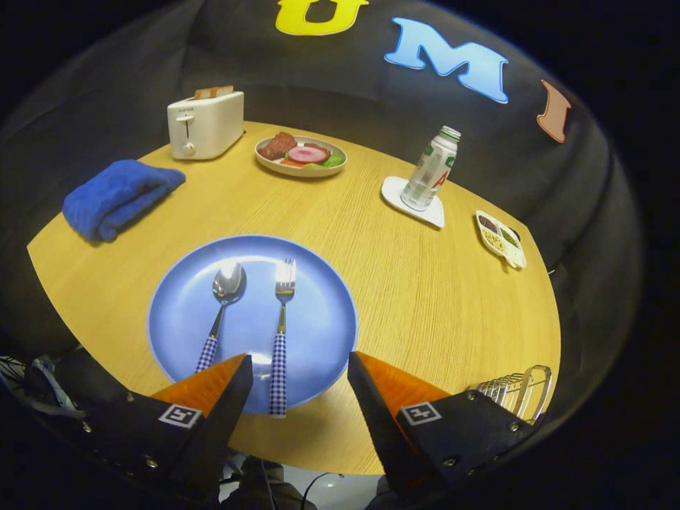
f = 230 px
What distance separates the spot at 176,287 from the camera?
Depth: 0.196 metres.
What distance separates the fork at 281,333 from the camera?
Depth: 0.207 metres.
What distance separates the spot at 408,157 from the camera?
Depth: 0.656 metres.
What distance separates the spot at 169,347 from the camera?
Depth: 0.157 metres.
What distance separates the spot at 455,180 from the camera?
Depth: 0.663 metres.
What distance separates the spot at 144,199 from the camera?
Depth: 0.259 metres.
